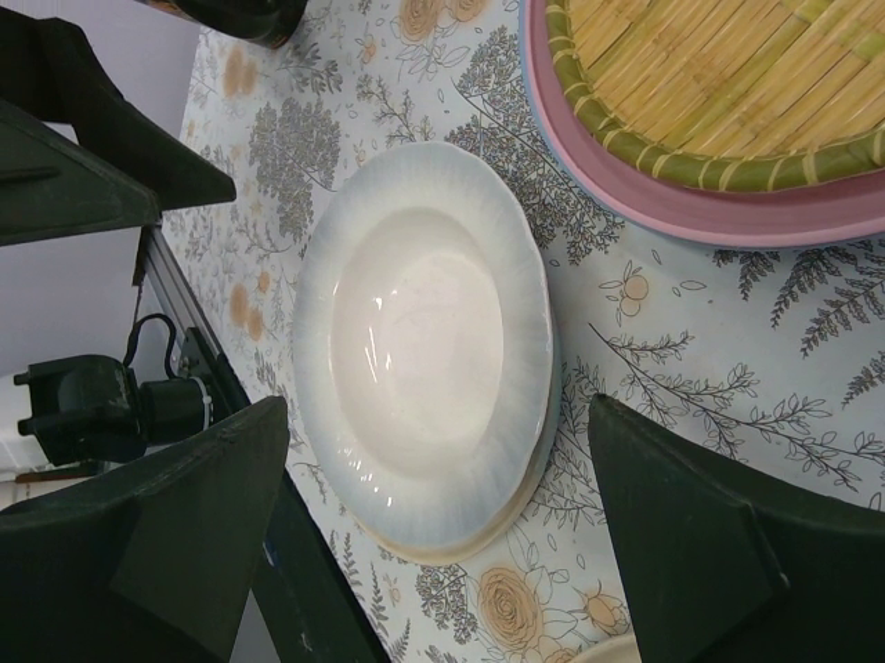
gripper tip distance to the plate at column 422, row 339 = 5 inches
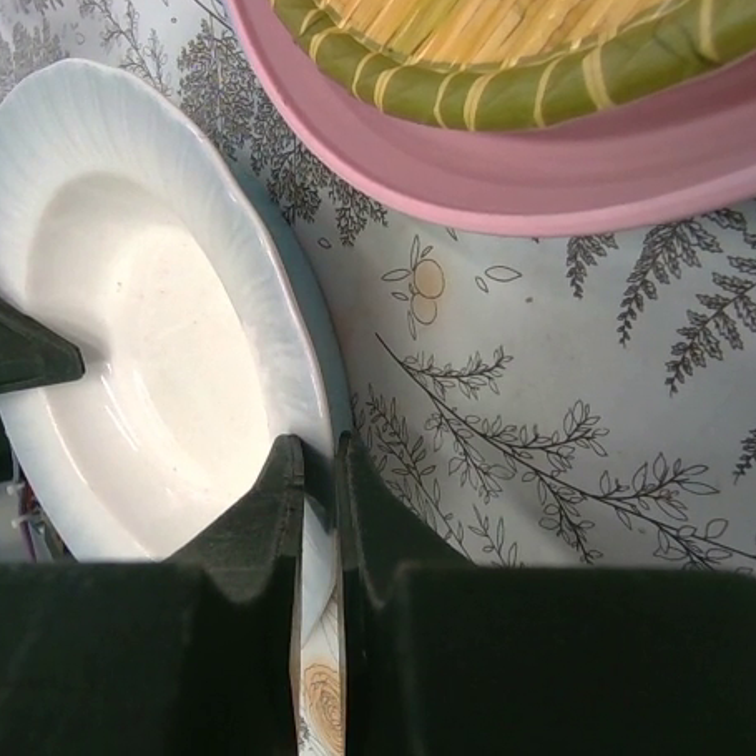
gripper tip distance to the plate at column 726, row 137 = 4 inches
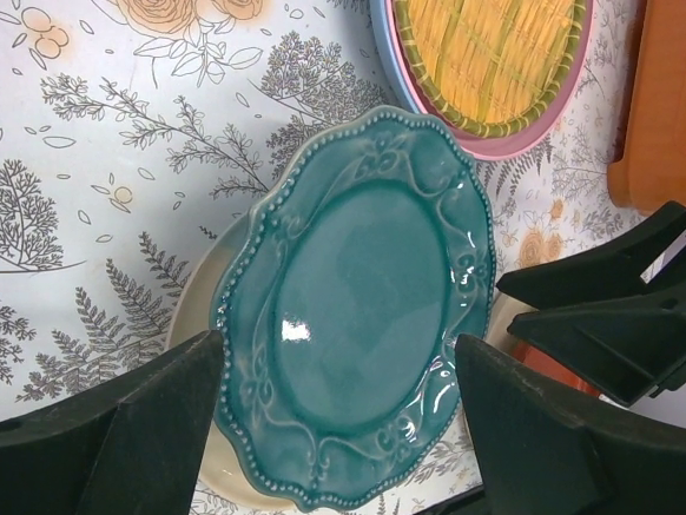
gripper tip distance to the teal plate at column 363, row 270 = 4 inches
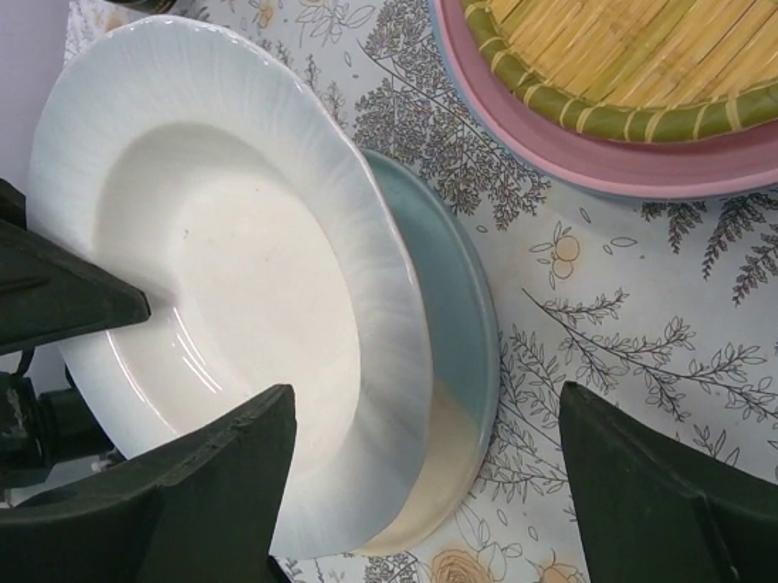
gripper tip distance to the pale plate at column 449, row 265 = 4 inches
